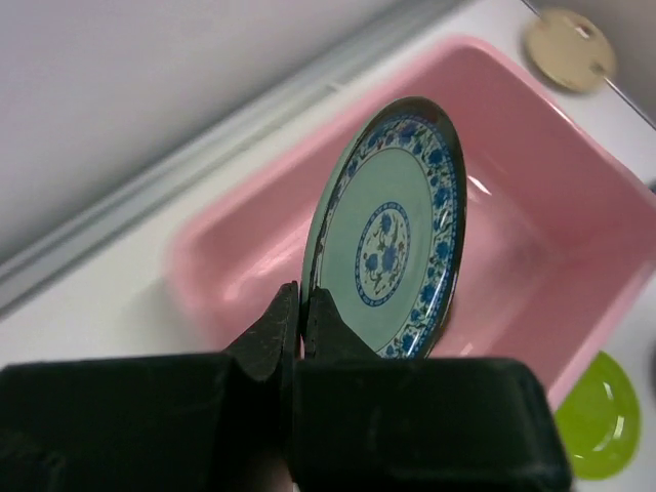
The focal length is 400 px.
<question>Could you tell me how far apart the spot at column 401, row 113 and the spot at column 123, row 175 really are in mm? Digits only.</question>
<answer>397</answer>
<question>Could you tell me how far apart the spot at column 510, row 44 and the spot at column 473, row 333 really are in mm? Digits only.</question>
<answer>463</answer>
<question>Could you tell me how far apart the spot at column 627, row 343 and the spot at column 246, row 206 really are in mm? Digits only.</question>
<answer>512</answer>
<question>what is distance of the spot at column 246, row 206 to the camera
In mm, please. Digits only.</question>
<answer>347</answer>
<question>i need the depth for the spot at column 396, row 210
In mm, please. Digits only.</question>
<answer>201</answer>
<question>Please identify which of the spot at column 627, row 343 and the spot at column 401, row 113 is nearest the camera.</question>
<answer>spot at column 401, row 113</answer>
